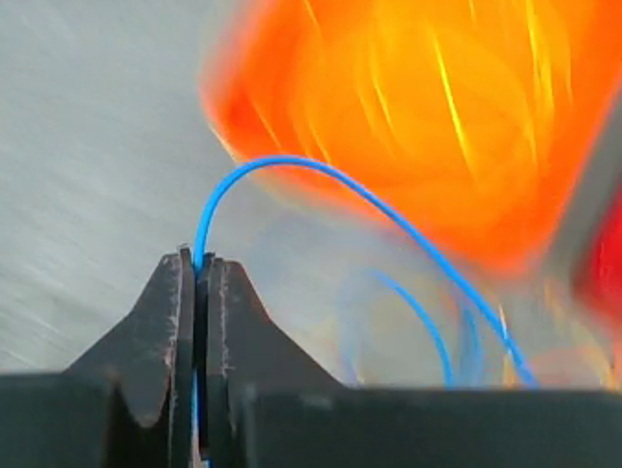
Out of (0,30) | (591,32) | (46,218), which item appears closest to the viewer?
(591,32)

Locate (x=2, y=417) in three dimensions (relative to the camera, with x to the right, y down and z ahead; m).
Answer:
(-0.014, 0.009, 0.033)

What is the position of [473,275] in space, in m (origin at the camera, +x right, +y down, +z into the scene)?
(0.085, 0.021, 0.398)

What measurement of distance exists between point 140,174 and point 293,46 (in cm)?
12.3

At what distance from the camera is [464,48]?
0.423 metres

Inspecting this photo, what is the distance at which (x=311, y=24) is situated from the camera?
17.37 inches

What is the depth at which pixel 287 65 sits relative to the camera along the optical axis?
17.24 inches

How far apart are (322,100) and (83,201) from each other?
163mm

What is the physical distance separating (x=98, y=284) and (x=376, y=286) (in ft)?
0.545

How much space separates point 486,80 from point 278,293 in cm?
16.8

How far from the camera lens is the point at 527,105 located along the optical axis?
408 mm

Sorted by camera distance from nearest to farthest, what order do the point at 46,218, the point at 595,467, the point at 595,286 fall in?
the point at 595,467
the point at 595,286
the point at 46,218

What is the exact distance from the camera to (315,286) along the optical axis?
410mm

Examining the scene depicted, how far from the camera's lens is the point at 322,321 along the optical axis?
0.405 metres

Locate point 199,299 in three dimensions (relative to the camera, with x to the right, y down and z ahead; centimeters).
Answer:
(-1.8, 1.1, 11.7)

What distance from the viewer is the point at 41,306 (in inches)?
17.03

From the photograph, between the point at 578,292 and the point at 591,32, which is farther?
the point at 591,32

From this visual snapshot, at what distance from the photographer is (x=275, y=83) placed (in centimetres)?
43.6

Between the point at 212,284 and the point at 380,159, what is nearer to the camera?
the point at 212,284

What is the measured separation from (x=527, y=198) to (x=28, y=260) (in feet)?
0.976

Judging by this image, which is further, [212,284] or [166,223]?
[166,223]

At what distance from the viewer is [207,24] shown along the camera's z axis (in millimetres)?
459

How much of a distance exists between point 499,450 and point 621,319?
37.7 cm
